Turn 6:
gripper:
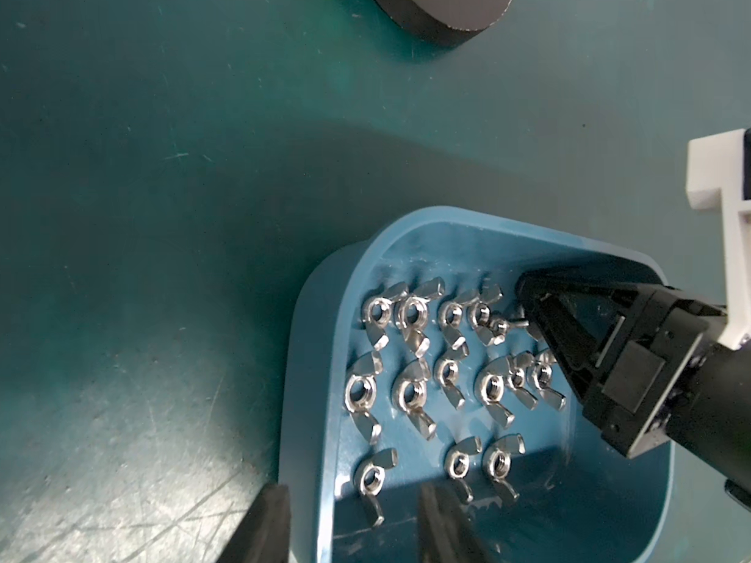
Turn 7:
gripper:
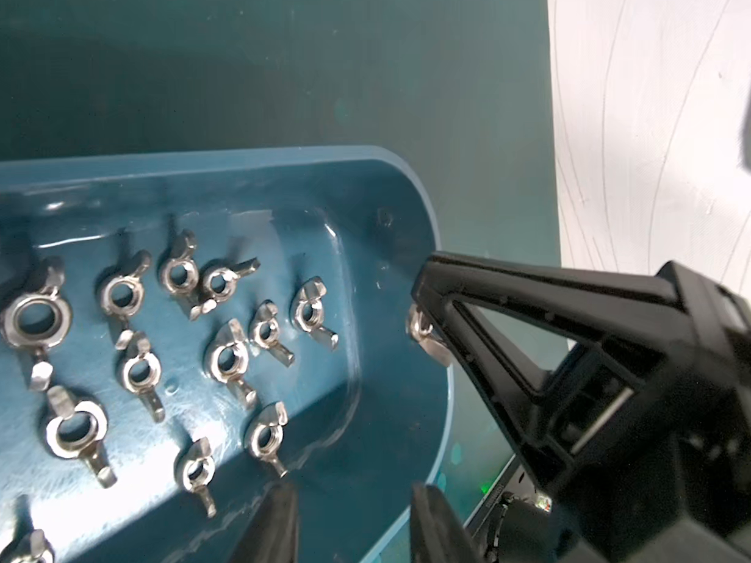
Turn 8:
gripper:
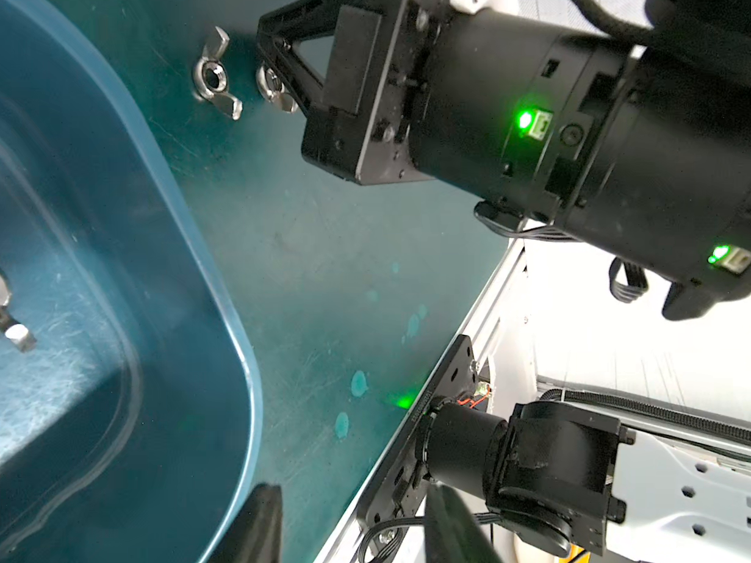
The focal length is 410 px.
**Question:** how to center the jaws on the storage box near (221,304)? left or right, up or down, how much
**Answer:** Left 1.6 inches and up 1.0 inches

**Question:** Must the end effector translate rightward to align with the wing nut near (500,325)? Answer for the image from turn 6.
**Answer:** Yes

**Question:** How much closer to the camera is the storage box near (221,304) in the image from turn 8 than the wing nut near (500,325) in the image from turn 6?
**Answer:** 5.0 inches

